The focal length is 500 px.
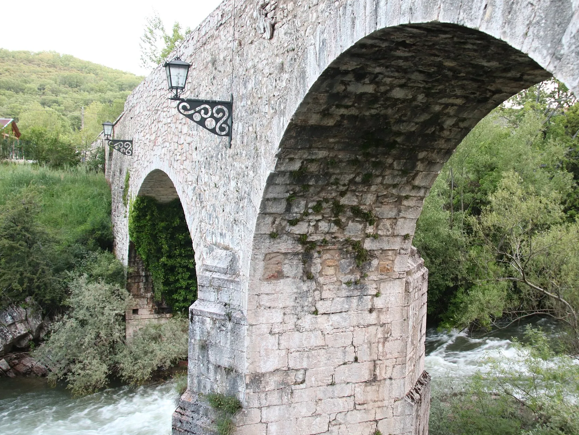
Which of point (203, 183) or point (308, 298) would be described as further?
point (203, 183)

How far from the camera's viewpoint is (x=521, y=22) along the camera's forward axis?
1713 millimetres

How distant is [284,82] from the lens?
147 inches

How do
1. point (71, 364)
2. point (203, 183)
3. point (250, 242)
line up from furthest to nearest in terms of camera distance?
point (71, 364), point (203, 183), point (250, 242)

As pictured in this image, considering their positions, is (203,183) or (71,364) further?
(71,364)

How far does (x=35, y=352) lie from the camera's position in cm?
995

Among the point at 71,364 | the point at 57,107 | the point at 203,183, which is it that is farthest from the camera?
the point at 57,107

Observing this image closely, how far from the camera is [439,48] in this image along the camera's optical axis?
2741mm

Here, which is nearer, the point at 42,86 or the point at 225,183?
the point at 225,183

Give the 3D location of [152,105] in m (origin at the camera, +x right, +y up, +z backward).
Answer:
(-2.27, 1.86, -8.46)

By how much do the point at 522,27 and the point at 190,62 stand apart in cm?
513

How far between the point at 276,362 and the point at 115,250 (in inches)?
360

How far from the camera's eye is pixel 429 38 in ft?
8.60

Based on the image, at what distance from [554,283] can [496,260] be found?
4.80 feet

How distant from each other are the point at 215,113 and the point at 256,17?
104 cm

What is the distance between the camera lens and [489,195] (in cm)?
1196

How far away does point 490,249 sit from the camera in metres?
11.1

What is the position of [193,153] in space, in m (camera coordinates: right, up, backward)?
(-1.14, 0.77, -6.06)

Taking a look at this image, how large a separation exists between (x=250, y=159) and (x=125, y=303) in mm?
7235

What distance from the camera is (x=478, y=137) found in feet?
42.9

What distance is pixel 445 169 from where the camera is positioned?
13.3 m

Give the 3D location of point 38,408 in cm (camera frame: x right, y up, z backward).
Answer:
(-434, -331, -887)

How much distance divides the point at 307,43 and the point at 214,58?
225 cm
